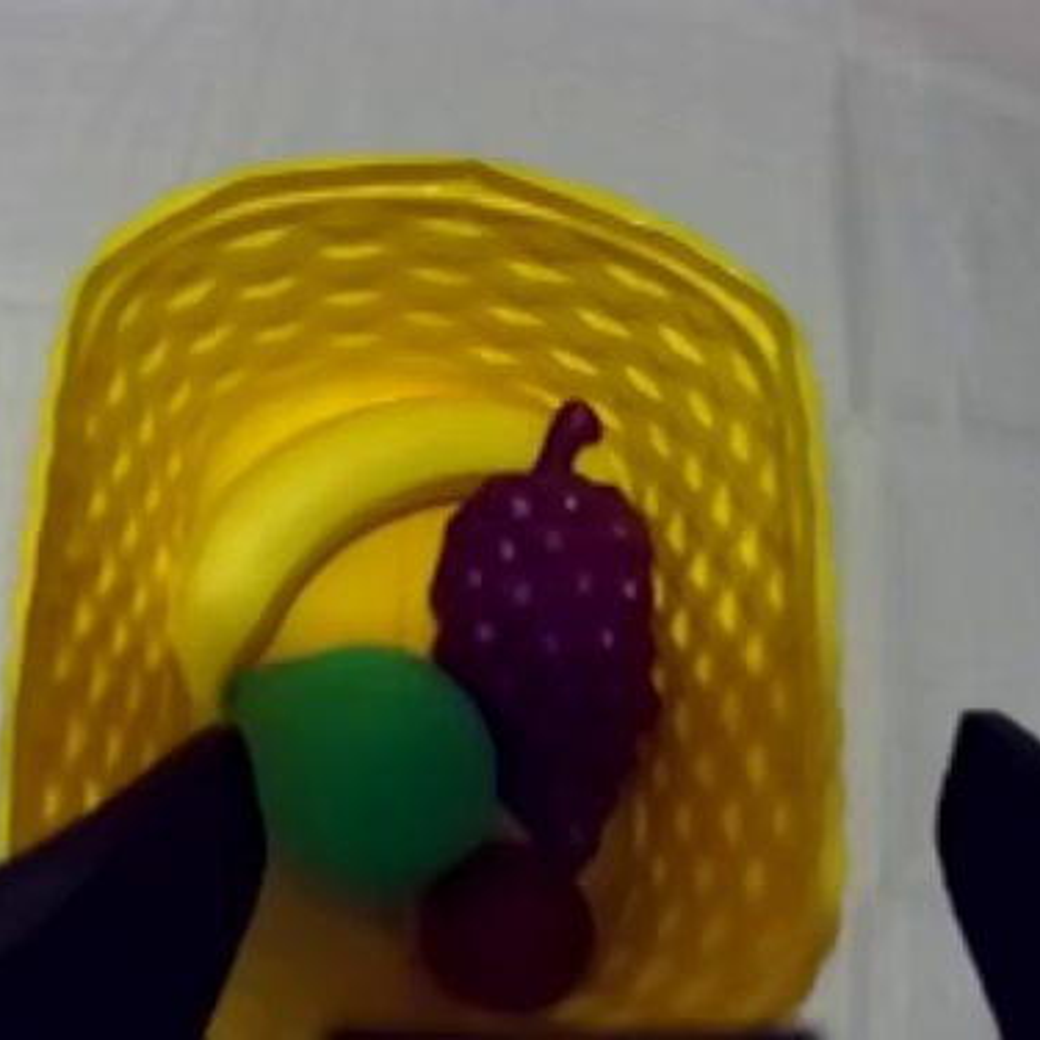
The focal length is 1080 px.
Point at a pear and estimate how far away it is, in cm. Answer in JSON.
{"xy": [366, 767], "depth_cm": 23.7}
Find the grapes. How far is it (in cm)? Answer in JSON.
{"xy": [551, 623], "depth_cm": 27.6}
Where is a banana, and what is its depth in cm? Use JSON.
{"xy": [308, 513], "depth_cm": 27.9}
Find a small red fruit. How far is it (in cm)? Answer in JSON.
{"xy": [510, 925], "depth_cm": 25.5}
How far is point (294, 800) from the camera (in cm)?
23.5
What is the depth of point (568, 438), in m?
0.30
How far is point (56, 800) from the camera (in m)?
0.19
